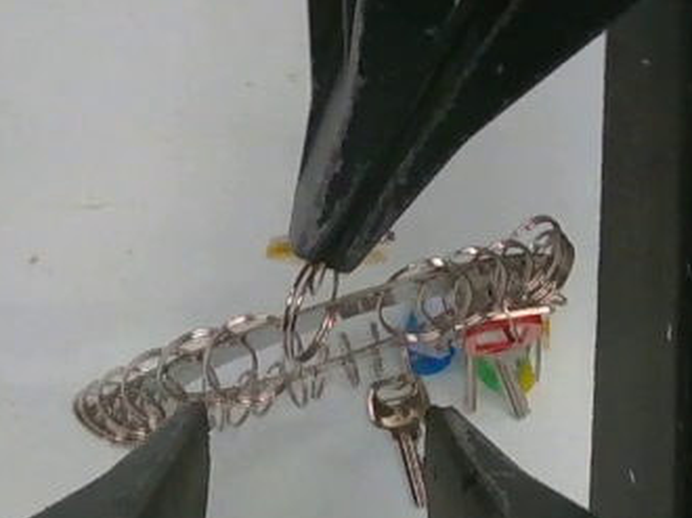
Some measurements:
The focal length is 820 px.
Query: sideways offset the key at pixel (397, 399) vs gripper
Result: Right 3.2 centimeters
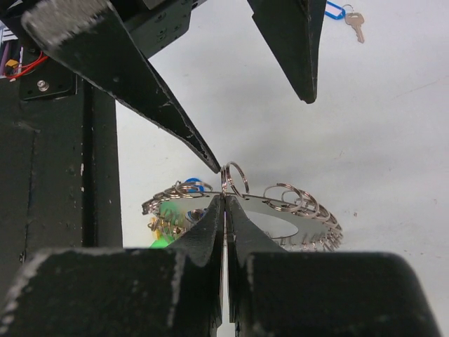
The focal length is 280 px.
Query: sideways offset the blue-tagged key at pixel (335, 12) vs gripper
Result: Right 15.4 centimeters
